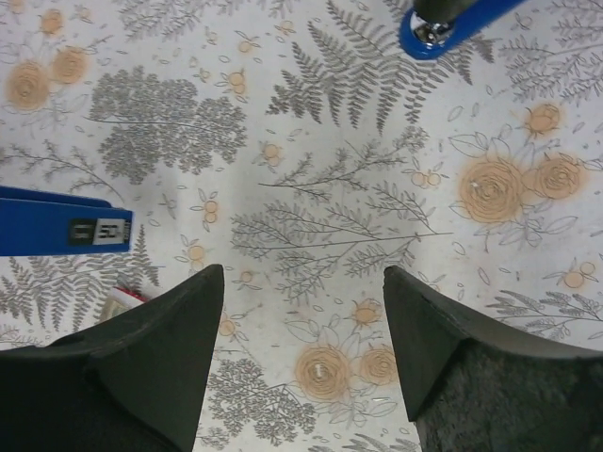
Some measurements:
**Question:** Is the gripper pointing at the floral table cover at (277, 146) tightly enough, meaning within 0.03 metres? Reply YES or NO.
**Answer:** NO

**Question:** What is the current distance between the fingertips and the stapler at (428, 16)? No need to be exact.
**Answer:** 0.17 metres

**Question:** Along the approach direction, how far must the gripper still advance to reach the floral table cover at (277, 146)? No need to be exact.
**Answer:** 0.14 metres

